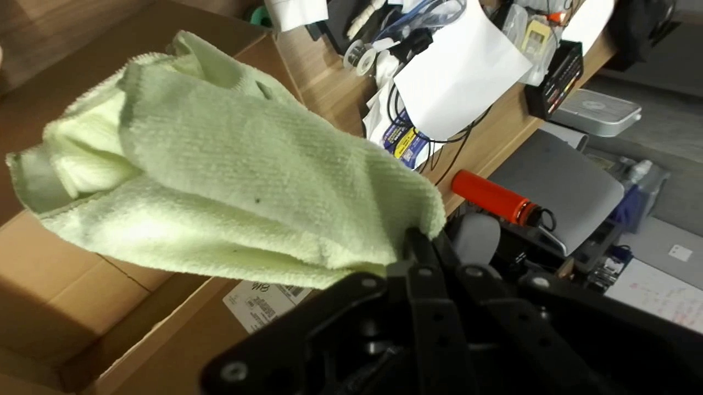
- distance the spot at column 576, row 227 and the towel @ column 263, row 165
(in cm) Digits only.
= 148.0
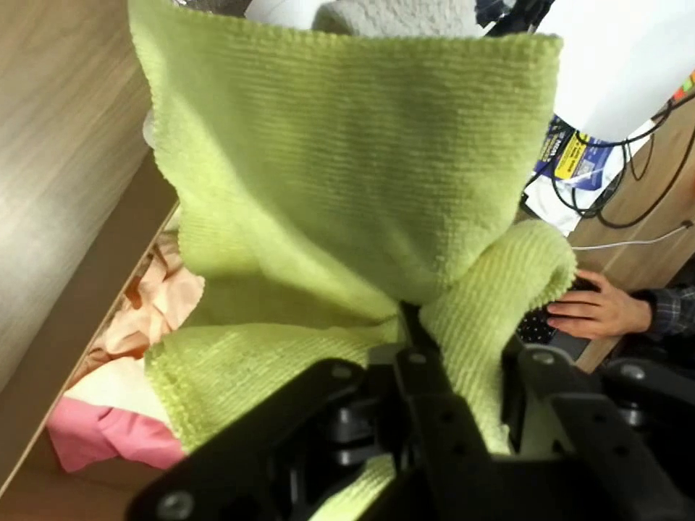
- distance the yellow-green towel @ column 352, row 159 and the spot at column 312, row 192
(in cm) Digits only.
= 1.7
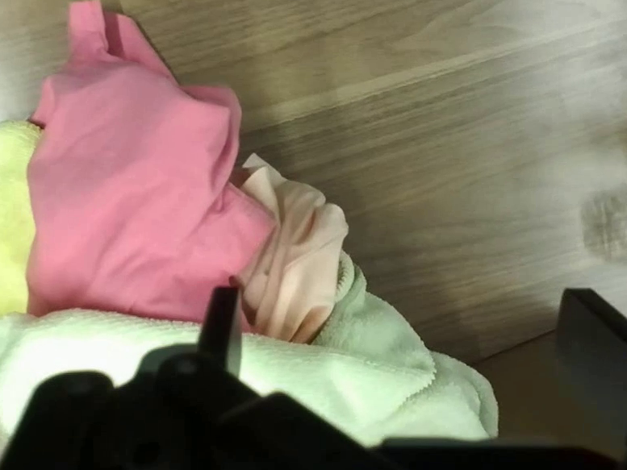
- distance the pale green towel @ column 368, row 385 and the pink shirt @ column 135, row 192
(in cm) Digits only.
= 13.3
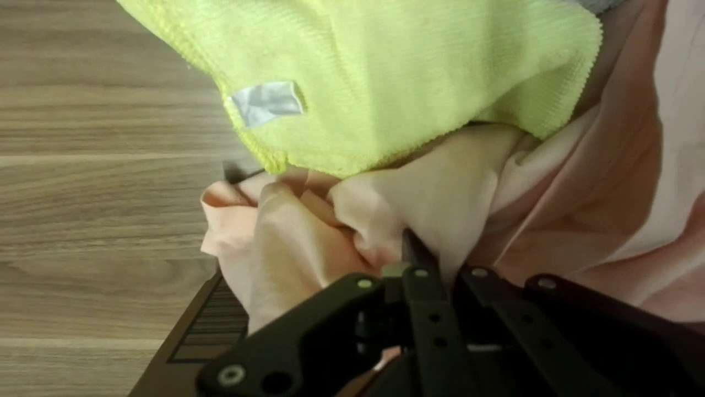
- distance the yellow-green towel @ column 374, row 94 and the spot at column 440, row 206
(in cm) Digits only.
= 5.1
